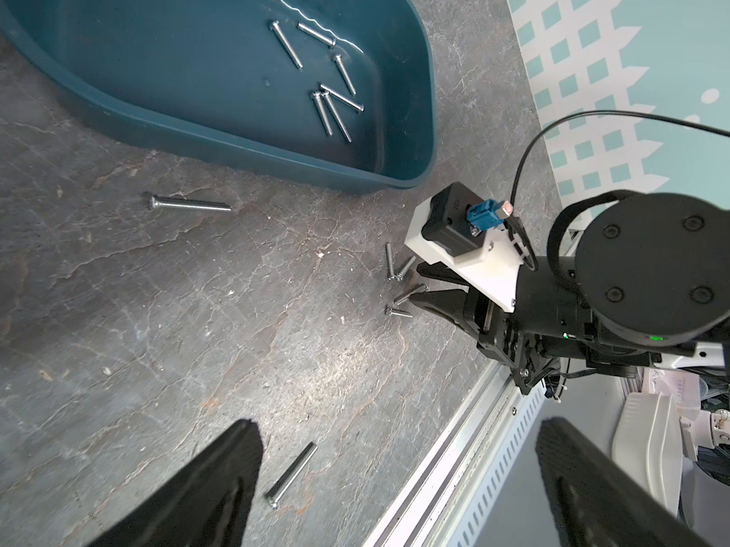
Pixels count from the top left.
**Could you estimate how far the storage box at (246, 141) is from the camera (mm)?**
Depth: 161 mm.

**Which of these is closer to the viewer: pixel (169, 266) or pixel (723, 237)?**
Pixel (723, 237) is nearer.

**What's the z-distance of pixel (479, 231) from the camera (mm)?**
Pixel (479, 231) sits about 181 mm away.

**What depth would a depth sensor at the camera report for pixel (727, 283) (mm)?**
111 mm from the camera.

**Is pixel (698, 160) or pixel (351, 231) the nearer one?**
Pixel (351, 231) is closer to the camera.

